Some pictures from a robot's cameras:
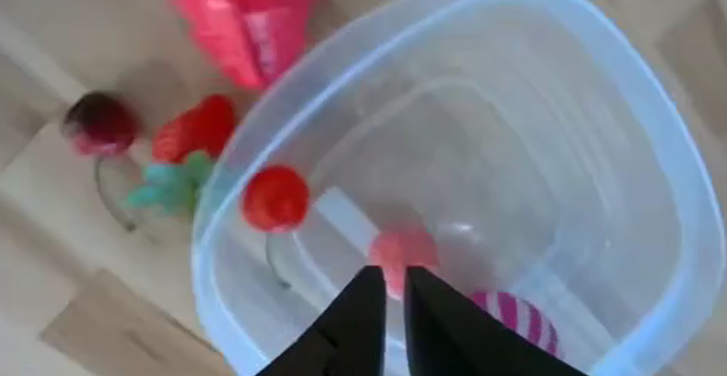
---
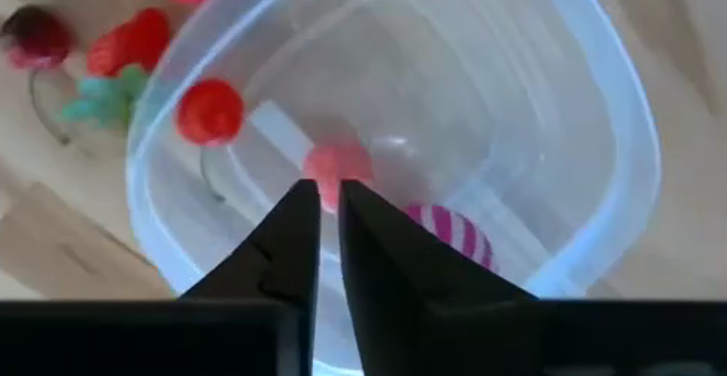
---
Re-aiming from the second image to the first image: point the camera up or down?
up
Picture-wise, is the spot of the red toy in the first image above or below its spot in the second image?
below
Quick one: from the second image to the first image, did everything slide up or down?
down
